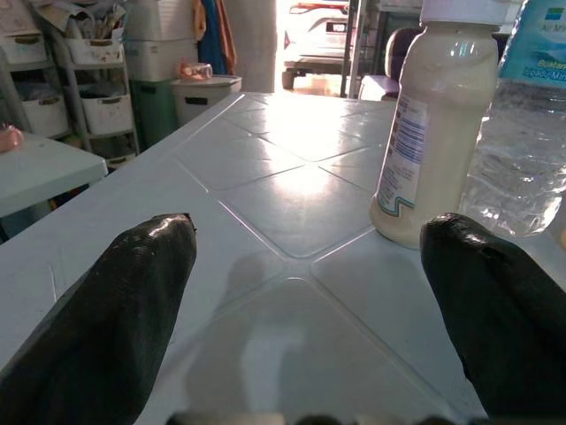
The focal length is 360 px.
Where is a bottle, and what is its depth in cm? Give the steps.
Location: (448, 74)
Edges: (395, 110), (478, 129)
Apparent size = √((478 - 395)² + (129 - 110)²) = 85 px
True size ≈ 4.6 cm
Depth = focal length · true size / apparent size = 360 · 4.6 / 85 = 19.5 cm
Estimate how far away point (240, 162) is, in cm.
38.5
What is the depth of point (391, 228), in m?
0.234
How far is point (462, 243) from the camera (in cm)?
7.9
